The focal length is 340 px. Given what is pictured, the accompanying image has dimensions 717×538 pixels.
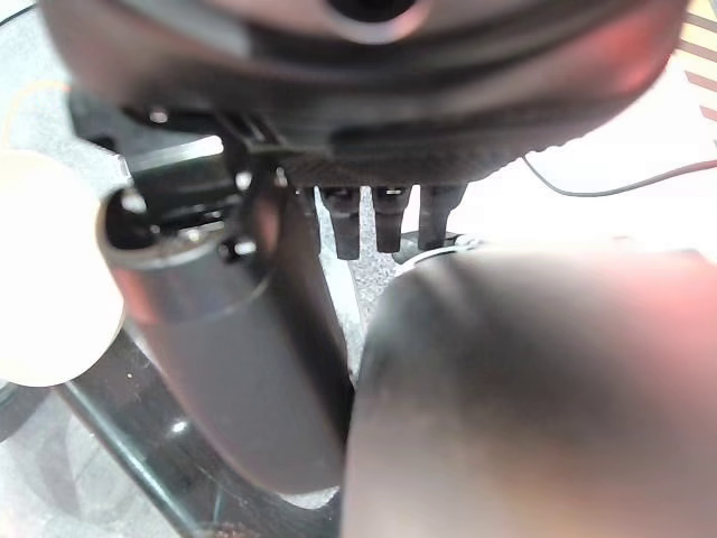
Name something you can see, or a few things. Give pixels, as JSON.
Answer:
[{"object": "pale plate", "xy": [52, 269]}]

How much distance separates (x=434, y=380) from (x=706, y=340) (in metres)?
0.052

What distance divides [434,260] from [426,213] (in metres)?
0.041

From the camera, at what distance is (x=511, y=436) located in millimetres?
58

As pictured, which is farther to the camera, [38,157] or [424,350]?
[38,157]

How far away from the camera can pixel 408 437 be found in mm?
65

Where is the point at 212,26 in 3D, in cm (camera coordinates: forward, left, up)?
(3.9, 1.7, 2.9)

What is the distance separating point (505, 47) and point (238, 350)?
6.3 centimetres

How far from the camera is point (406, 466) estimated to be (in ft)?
0.200

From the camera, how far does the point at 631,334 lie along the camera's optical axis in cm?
6.8

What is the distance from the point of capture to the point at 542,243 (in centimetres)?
9.7

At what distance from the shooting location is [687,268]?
0.265 ft

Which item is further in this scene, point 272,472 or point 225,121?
point 272,472

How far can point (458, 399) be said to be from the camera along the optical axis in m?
0.066

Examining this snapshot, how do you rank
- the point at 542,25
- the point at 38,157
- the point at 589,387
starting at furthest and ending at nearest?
the point at 38,157 > the point at 589,387 > the point at 542,25

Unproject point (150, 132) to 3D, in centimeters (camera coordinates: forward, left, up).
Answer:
(5.2, 3.1, 2.2)

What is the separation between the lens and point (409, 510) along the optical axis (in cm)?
5.7
